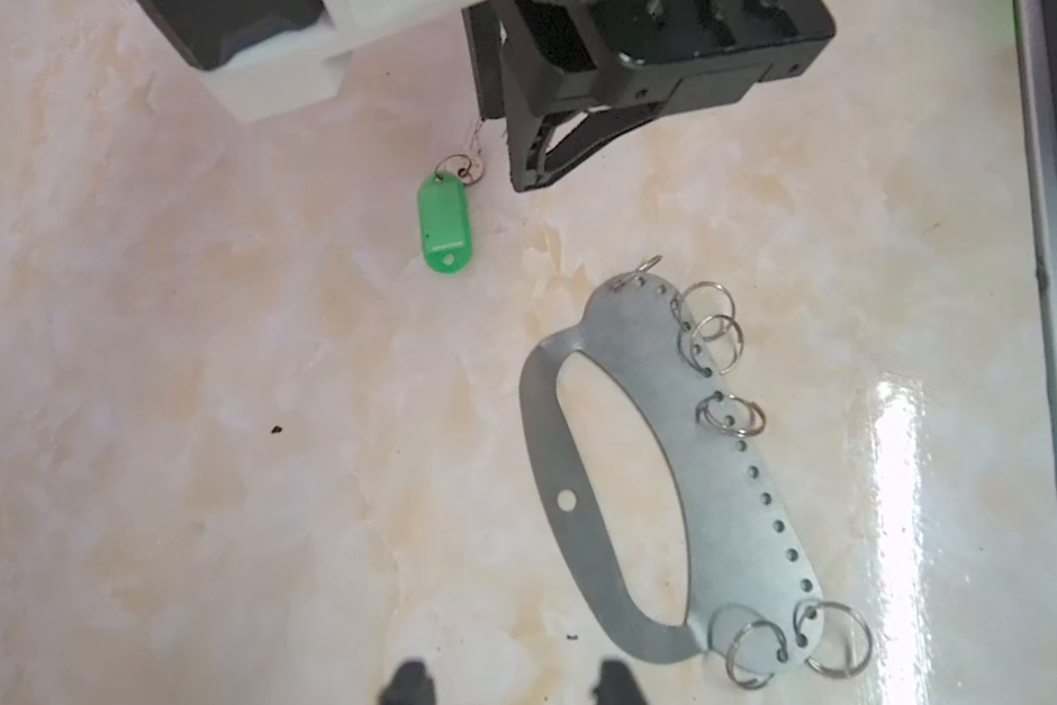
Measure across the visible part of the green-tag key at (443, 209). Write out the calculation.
Physical span ≈ 4.7 cm
Edge pixels: (440, 171), (450, 274)
Span in the image = √((450 − 440)² + (274 − 171)²) = 103 px
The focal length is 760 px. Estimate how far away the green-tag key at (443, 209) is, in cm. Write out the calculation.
Depth = focal length × physical span / span in the image = 760 × 4.7 / 103 = 34.7 cm
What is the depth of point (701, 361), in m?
0.31
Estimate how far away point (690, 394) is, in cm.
30.7
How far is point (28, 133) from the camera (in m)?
0.39
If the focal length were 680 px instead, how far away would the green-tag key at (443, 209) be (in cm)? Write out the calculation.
Depth = focal length × physical span / span in the image = 680 × 4.7 / 103 = 31.0 cm
